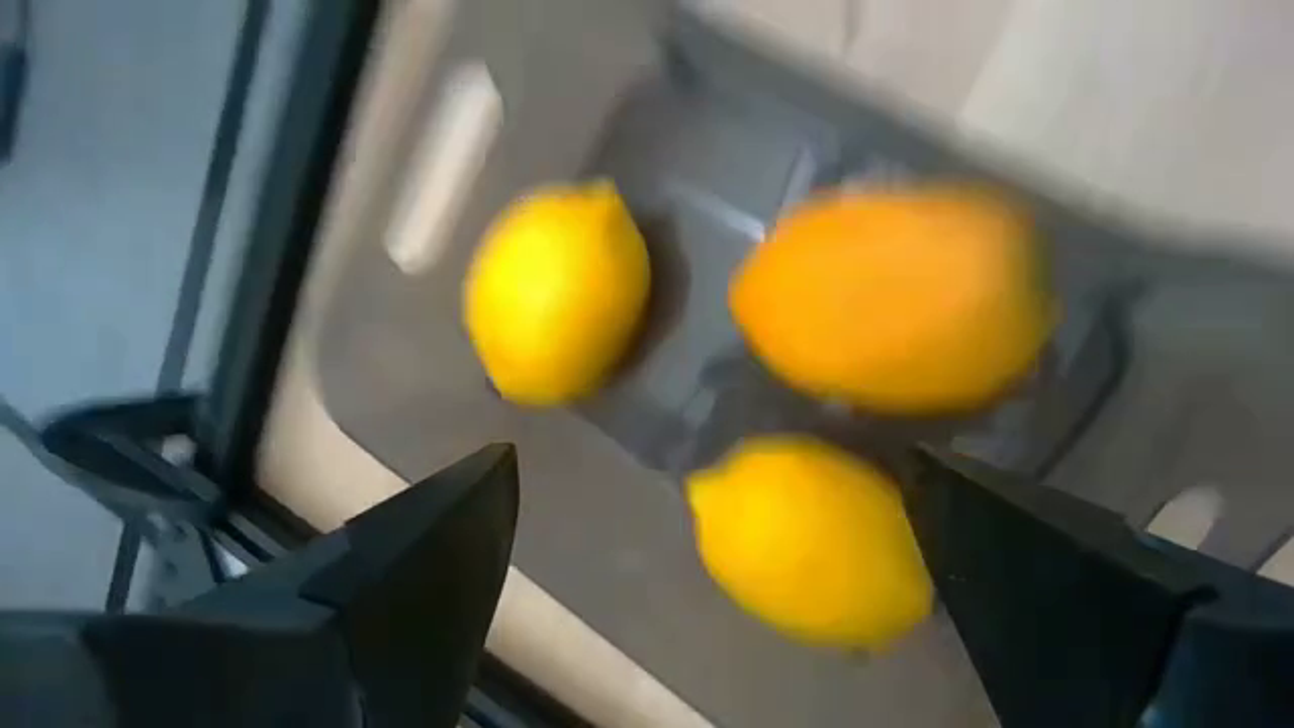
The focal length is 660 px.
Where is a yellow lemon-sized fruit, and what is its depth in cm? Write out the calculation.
Position in the image: (559, 274)
Edges: (514, 204), (601, 380)
Apparent size = √((601 - 514)² + (380 - 204)²) = 196 px
Real size ≈ 5.7 cm
Depth = focal length × real size / apparent size = 660 × 5.7 / 196 = 19.2 cm
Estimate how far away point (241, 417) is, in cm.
28.1
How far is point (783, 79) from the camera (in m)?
0.203
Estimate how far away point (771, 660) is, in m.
0.221
